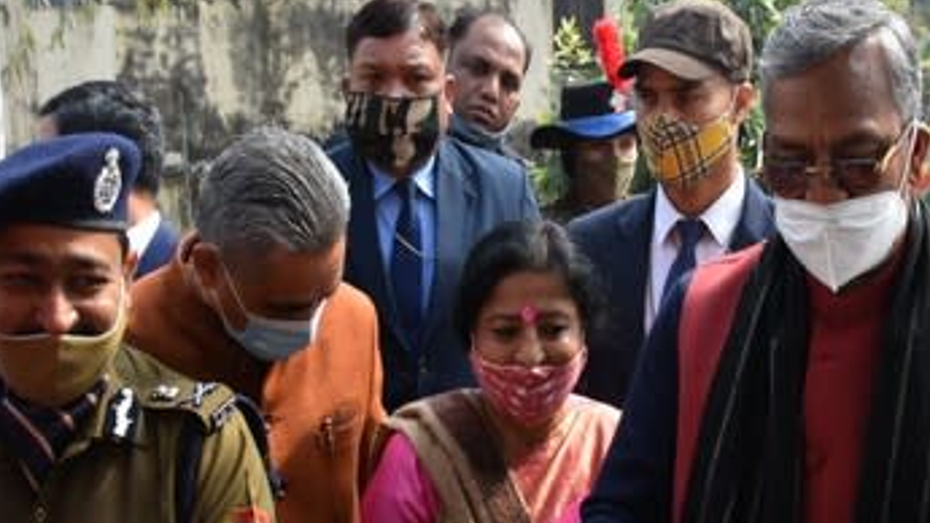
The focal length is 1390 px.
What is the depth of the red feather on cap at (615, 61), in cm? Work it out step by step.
Edge pixels: (604, 16), (622, 108)
Physical size ≈ 31.5 cm
Size in the image = √((622 - 604)² + (108 - 16)²) = 94 px
Distance = focal length × physical size / size in the image = 1390 × 31.5 / 94 = 465.8 cm
